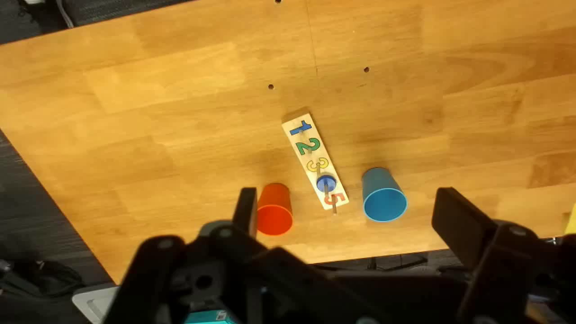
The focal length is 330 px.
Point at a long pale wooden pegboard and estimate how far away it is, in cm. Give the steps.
Location: (312, 158)
Endpoints: (303, 168), (329, 155)
Size in the image = √((329 − 303)² + (168 − 155)²) = 29 px
Physical size ≈ 5.4 cm
Distance = focal length × physical size ÷ size in the image = 330 × 5.4 ÷ 29 = 61.4 cm
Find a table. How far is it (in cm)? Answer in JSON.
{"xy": [450, 112], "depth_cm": 56.6}
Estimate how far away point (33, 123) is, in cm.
61.5
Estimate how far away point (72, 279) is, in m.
1.870
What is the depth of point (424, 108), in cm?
56.4
